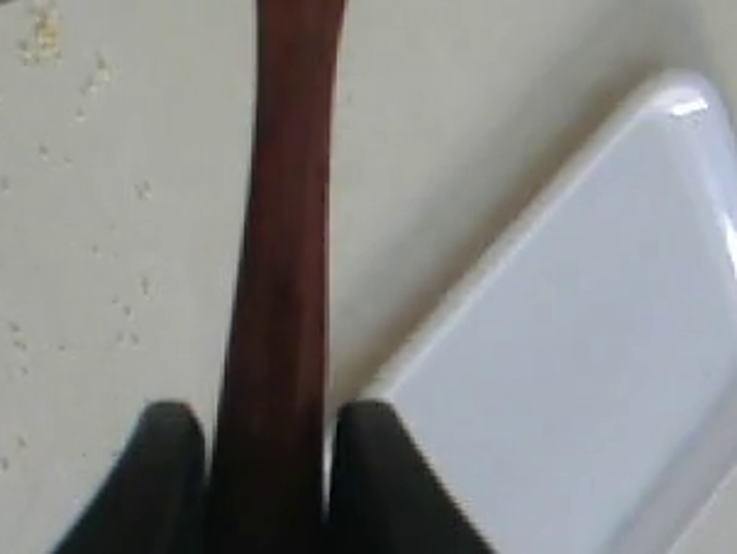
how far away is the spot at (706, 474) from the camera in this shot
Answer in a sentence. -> The camera sees the spot at (706, 474) at a depth of 49.8 centimetres.
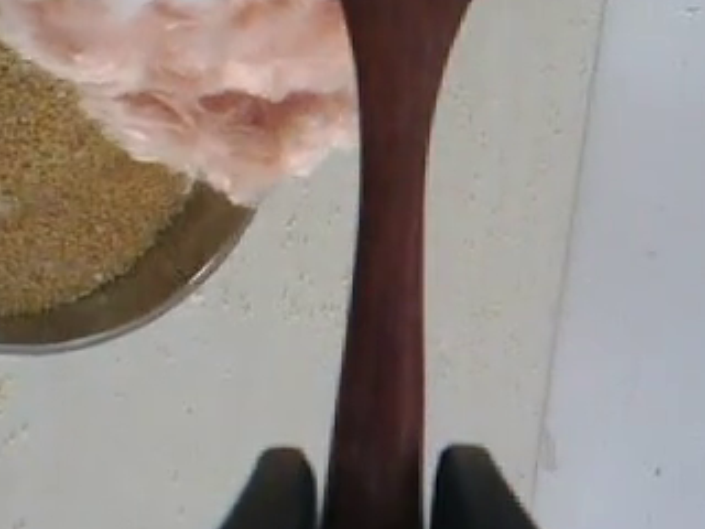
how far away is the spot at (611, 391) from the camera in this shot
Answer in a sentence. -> The camera sees the spot at (611, 391) at a depth of 50.9 centimetres.
